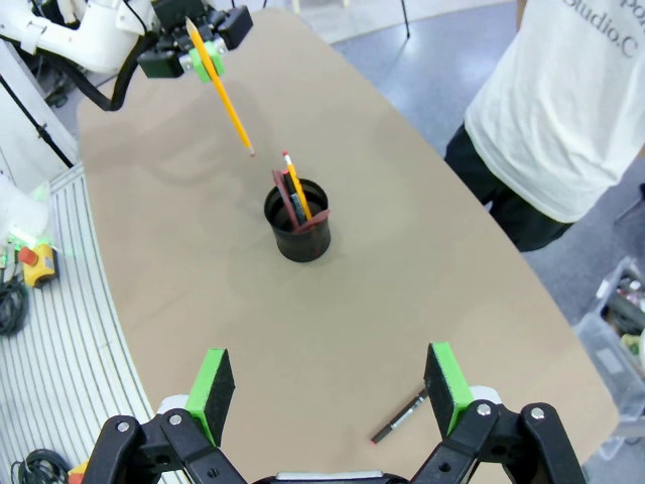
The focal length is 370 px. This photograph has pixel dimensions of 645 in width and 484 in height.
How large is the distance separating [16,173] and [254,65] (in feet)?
5.48

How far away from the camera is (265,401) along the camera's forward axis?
0.46m

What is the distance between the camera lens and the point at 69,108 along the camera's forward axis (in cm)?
214.5

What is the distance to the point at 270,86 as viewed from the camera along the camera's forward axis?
0.69m

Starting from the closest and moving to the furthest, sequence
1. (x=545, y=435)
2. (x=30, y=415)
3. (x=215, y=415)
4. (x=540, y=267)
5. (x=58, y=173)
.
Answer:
(x=545, y=435) → (x=215, y=415) → (x=30, y=415) → (x=540, y=267) → (x=58, y=173)

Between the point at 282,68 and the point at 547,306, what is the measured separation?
0.68 metres

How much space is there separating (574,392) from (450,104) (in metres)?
1.83

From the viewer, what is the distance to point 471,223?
0.55 metres

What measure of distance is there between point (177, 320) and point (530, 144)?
2.229 ft

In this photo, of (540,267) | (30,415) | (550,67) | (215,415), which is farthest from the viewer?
(540,267)

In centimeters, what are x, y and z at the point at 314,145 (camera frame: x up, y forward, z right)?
(18.5, 62.2, -1.2)

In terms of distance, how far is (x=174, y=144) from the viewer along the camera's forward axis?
25.46 inches

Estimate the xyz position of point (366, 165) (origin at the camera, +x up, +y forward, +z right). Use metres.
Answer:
(0.144, 0.599, 0.074)

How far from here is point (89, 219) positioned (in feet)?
2.46

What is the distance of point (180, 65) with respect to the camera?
322mm

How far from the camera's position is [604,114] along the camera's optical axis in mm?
433

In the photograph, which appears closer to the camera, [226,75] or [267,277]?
[267,277]

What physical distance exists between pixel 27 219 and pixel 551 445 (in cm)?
99.3

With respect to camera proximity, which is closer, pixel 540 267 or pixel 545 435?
pixel 545 435

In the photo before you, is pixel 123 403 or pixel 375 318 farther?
pixel 123 403

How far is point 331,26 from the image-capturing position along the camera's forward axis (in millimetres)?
2246

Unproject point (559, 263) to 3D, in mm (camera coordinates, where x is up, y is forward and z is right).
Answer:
(-57, 1471, 1121)

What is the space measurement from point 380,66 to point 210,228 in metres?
1.92
